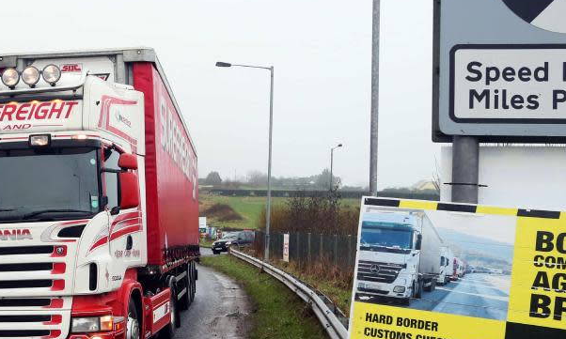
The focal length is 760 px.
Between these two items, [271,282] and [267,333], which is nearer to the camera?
[267,333]

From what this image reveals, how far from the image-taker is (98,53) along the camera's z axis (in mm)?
11147

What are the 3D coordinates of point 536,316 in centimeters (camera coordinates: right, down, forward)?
(125, 73, 377)

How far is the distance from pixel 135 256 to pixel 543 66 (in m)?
7.63

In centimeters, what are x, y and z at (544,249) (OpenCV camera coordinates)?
(129, 39, 376)

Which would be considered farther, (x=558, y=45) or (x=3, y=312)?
(x=3, y=312)

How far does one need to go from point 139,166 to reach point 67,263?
2259 mm

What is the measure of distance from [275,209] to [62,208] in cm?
4028

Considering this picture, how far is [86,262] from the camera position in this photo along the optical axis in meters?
8.81

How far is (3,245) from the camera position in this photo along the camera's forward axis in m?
8.75

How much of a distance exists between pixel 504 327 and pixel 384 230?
78 cm

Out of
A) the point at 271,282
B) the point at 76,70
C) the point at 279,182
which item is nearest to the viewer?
the point at 76,70

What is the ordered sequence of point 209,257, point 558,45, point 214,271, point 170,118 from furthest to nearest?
point 209,257 → point 214,271 → point 170,118 → point 558,45

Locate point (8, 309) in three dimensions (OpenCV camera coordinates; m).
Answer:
(-3.19, 1.63, 8.82)

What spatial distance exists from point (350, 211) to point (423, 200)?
3208cm

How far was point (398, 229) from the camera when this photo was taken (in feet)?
13.4

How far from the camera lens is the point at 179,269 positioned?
15.6 metres

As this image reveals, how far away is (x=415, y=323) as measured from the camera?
404 centimetres

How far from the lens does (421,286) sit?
4009 mm

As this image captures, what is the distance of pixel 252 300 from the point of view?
2142cm

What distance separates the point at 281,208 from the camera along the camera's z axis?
46.3 metres

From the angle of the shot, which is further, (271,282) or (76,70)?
(271,282)

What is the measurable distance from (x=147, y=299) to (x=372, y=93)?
609 centimetres
